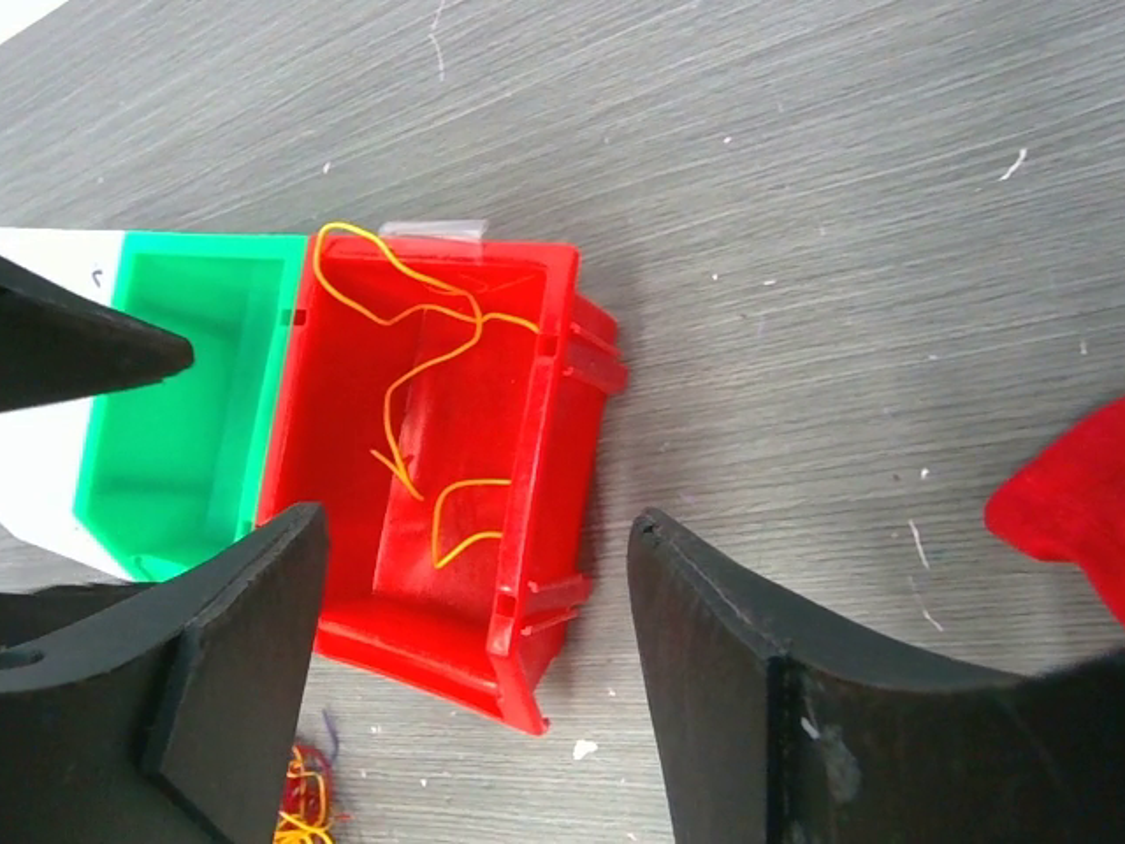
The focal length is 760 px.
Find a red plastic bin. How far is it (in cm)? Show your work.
Location: (452, 628)
Opposite edges: (401, 680), (476, 245)
Size in pixels = sqrt((476 - 401)^2 + (680 - 245)^2) = 441 px
Actual size: about 17.5 cm
Distance = focal length * actual size / size in pixels = 760 * 17.5 / 441 = 30.2 cm
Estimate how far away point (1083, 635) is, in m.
0.242
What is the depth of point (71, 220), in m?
0.526
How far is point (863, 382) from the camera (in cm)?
28.0
